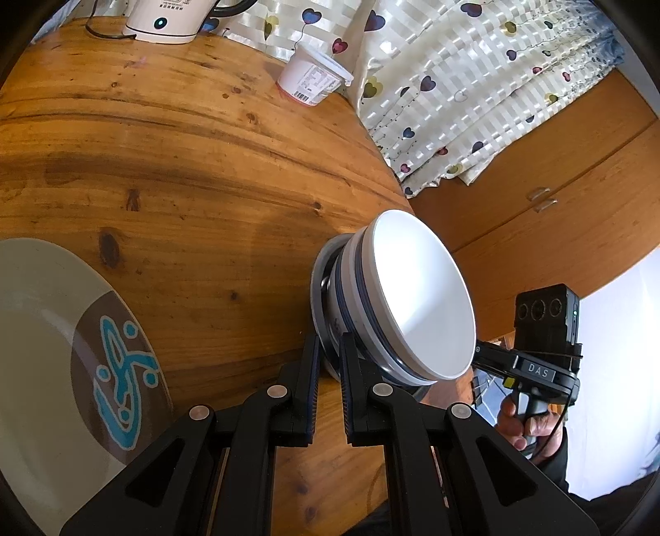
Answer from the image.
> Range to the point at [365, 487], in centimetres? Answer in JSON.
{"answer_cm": 14.4}
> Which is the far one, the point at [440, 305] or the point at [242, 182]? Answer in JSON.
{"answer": "point at [242, 182]"}
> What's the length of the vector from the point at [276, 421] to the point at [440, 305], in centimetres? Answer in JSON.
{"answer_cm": 13.2}
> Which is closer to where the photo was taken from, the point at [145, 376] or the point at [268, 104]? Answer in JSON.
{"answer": "point at [145, 376]"}
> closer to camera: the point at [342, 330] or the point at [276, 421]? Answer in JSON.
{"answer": "point at [276, 421]"}
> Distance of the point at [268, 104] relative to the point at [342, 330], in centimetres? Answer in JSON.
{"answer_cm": 31.8}
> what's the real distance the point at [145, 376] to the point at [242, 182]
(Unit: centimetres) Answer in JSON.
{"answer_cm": 17.0}
